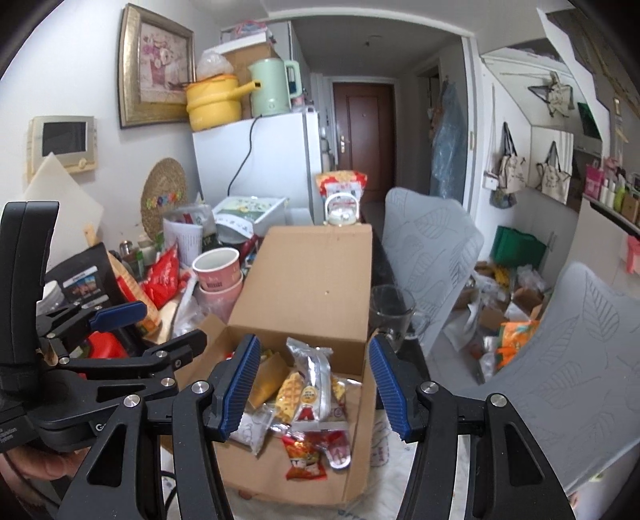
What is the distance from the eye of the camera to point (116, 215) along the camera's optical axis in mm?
536

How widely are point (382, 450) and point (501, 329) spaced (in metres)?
1.153

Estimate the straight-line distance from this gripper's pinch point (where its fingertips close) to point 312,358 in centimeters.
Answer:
16.2

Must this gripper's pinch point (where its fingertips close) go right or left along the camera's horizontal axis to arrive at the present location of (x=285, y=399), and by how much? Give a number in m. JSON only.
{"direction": "left", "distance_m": 0.039}

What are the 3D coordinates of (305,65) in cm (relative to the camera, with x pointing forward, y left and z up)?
(207.4, 10.4, 238.0)

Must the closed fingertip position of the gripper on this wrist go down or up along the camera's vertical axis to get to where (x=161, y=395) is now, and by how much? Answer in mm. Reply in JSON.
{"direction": "down", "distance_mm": 18}

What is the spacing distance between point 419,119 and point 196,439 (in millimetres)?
3287

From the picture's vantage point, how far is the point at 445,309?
0.479 metres

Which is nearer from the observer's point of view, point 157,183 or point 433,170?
point 157,183

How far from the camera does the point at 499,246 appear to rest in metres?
1.576

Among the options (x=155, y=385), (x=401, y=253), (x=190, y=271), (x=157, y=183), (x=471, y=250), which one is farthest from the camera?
(x=401, y=253)

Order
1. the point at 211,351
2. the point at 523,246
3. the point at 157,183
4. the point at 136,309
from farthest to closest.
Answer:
the point at 523,246
the point at 157,183
the point at 211,351
the point at 136,309

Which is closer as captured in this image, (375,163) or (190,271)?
(190,271)

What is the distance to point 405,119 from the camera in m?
2.737

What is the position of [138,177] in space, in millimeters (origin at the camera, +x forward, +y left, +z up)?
(613, 580, 316)

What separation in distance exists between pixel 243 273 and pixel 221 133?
2.203 feet

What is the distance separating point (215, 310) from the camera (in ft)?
1.278

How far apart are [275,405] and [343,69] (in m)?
3.494

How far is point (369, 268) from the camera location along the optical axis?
42.4 cm

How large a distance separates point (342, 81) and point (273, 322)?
3.691 m

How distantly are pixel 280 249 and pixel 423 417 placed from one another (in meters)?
0.446

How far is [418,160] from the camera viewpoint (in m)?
2.655

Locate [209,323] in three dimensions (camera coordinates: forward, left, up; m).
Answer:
(0.363, 0.169, -0.080)

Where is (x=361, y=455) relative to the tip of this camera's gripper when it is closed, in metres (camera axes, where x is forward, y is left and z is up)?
(0.052, -0.043, -0.134)

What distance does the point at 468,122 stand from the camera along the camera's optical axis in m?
1.240

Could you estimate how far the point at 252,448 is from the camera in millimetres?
264
